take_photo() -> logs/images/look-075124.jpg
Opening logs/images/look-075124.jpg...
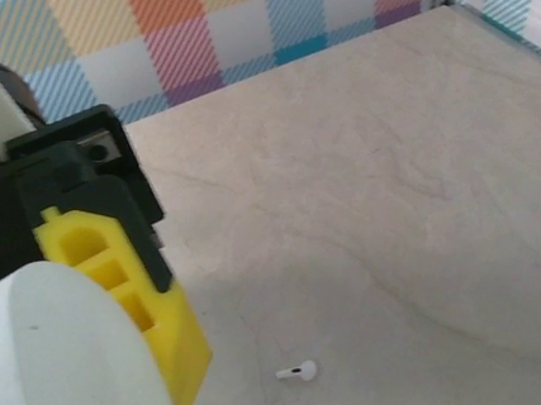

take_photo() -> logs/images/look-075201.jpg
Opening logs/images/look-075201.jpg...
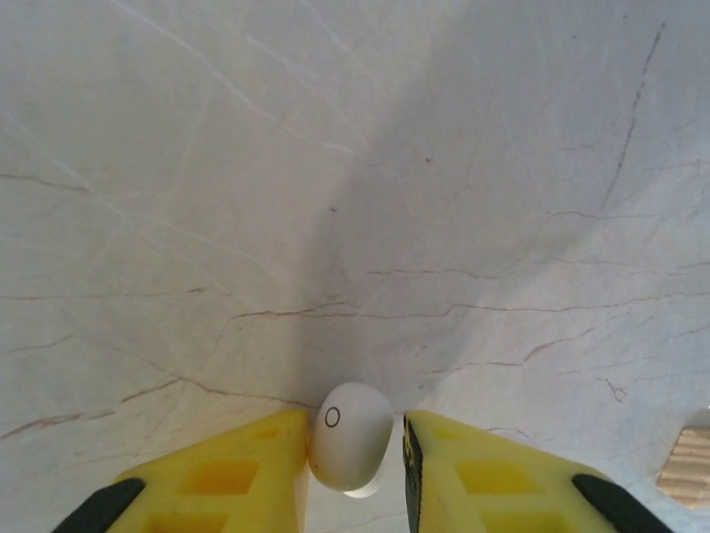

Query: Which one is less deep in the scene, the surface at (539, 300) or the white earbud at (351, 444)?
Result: It's the white earbud at (351, 444).
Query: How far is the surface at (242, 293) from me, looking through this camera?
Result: I'd estimate 0.080 metres.
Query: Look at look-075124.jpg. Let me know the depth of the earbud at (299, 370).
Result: Estimated at 0.389 metres.
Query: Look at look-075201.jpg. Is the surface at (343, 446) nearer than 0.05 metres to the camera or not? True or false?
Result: False.
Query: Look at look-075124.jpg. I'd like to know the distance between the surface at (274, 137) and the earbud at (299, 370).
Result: Roughly 0.299 metres.
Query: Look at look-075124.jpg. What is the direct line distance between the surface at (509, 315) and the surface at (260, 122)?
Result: That's roughly 0.366 metres.
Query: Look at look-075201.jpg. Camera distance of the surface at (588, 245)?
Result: Around 0.119 metres.
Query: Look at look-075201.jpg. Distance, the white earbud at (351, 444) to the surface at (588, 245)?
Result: approx 0.084 metres
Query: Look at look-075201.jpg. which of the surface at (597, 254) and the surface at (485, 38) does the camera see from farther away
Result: The surface at (597, 254) is the farther one.
